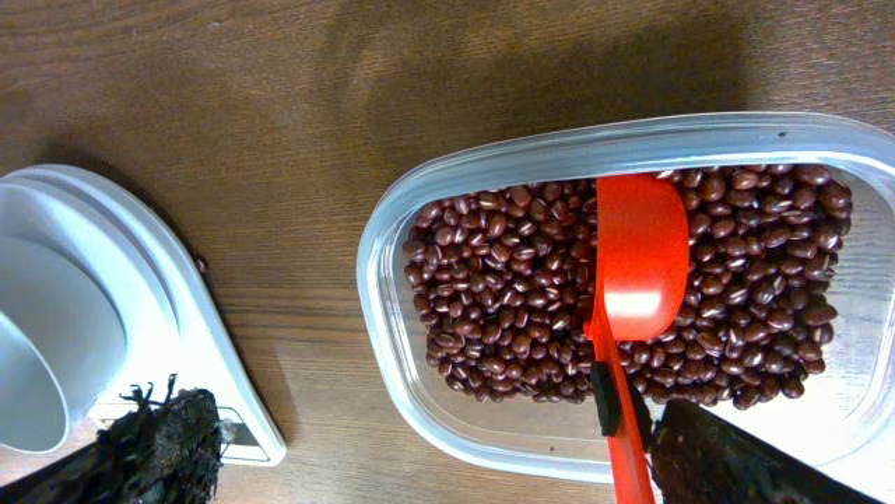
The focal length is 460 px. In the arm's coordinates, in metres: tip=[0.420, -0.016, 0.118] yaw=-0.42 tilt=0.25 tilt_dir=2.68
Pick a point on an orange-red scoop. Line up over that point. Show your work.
Orange-red scoop: at (641, 217)
Spot straight below the gripper: (497, 266)
Offset right in the image ≈ 0.042 m
Offset up in the image ≈ 0.026 m
Image right, in the arm's axes = (cos(yaw), sin(yaw)) = (cos(-0.42), sin(-0.42)) = (0.913, -0.408)
Image up, in the arm's axes = (-sin(yaw), cos(yaw)) = (0.408, 0.913)
Move = offset right * image right + offset up * image up = 0.042 * (0.913, -0.408) + 0.026 * (0.408, 0.913) = (0.049, 0.007) m
New position = tip + move = (0.420, -0.016) + (0.049, 0.007) = (0.469, -0.009) m
Distance to move = sqrt(0.049^2 + 0.007^2) = 0.049 m
Lined up already (within 0.02 m)? 0.049 >= 0.02, so no
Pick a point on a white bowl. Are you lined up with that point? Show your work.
White bowl: at (63, 345)
Spot straight below the gripper: (497, 266)
Offset right in the image ≈ -0.200 m
Offset up in the image ≈ -0.058 m
Image right, in the arm's axes = (cos(yaw), sin(yaw)) = (cos(-0.42), sin(-0.42)) = (0.913, -0.408)
Image up, in the arm's axes = (-sin(yaw), cos(yaw)) = (0.408, 0.913)
Move = offset right * image right + offset up * image up = -0.200 * (0.913, -0.408) + (-0.058) * (0.408, 0.913) = (-0.206, 0.029) m
New position = tip + move = (0.420, -0.016) + (-0.206, 0.029) = (0.214, 0.013) m
Distance to move = sqrt((-0.206)^2 + 0.029^2) = 0.208 m
Lined up (within 0.02 m)? 0.208 >= 0.02, so no
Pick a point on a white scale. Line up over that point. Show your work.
White scale: at (70, 212)
Spot straight below the gripper: (497, 266)
Offset right in the image ≈ -0.218 m
Offset up in the image ≈ -0.004 m
Image right, in the arm's axes = (cos(yaw), sin(yaw)) = (cos(-0.42), sin(-0.42)) = (0.913, -0.408)
Image up, in the arm's axes = (-sin(yaw), cos(yaw)) = (0.408, 0.913)
Move = offset right * image right + offset up * image up = -0.218 * (0.913, -0.408) + (-0.004) * (0.408, 0.913) = (-0.201, 0.085) m
New position = tip + move = (0.420, -0.016) + (-0.201, 0.085) = (0.219, 0.069) m
Distance to move = sqrt((-0.201)^2 + 0.085^2) = 0.218 m
Lined up already (within 0.02 m)? 0.218 >= 0.02, so no
